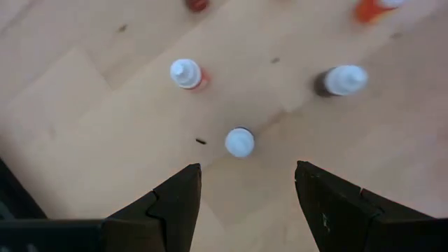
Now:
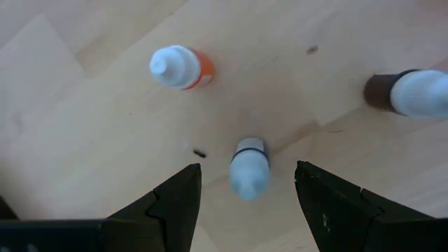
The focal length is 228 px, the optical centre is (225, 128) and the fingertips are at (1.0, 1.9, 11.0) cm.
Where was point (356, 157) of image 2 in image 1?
[315, 134]
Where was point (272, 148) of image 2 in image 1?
[254, 132]
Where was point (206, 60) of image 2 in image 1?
[204, 70]
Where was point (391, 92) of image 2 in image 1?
[325, 80]
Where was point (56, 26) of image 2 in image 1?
[87, 54]
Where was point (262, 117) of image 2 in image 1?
[245, 109]
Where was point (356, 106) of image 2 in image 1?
[310, 96]
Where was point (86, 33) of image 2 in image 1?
[112, 57]
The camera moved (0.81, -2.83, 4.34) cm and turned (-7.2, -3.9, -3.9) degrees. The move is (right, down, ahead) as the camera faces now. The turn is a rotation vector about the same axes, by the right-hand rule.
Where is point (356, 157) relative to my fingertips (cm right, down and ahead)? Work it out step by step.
Same point in image 1: (315, 134)
Lens distortion: small
With the camera's turn undone = (315, 134) rotated by (7.2, 3.9, 3.9) degrees = (334, 112)
Disparity in y = 112 - 157 = -45 px
Pixels from centre = 112 - 128 = -16 px
Depth = (focal length · move down - pixels from centre · move ahead) / disparity = (228 · (-2.83) - (-16) · 4.34) / (-45) = (-645.24 - (-69.44)) / (-45) = -575.8 / (-45) = 12.8 cm
Right of the camera = (x - centre x) · depth / focal length = (356 - 225) · 12.8 / 228 = 7.4 cm
Down from the camera = (y - centre y) · depth / focal length = (157 - 128) · 12.8 / 228 = 1.6 cm
Offset = (right, down, depth) - fingertips = (7.4, 1.6, 12.8) - (1.0, 1.9, 11.0) = (6.4, -0.3, 1.8) cm
Between the fingers? no
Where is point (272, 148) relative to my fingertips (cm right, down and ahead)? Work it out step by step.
Same point in image 1: (254, 132)
Lens distortion: small
With the camera's turn undone = (254, 132) rotated by (7.2, 3.9, 3.9) degrees = (271, 106)
Disparity in y = 106 - 148 = -42 px
Pixels from centre = 106 - 128 = -22 px
Depth = (focal length · move down - pixels from centre · move ahead) / disparity = (228 · (-2.83) - (-22) · 4.34) / (-42) = (-645.24 - (-95.48)) / (-42) = -549.76 / (-42) = 13.1 cm
Right of the camera = (x - centre x) · depth / focal length = (272 - 225) · 13.1 / 228 = 2.7 cm
Down from the camera = (y - centre y) · depth / focal length = (148 - 128) · 13.1 / 228 = 1.1 cm
Offset = (right, down, depth) - fingertips = (2.7, 1.1, 13.1) - (1.0, 1.9, 11.0) = (1.7, -0.8, 2.1) cm
Between the fingers? no
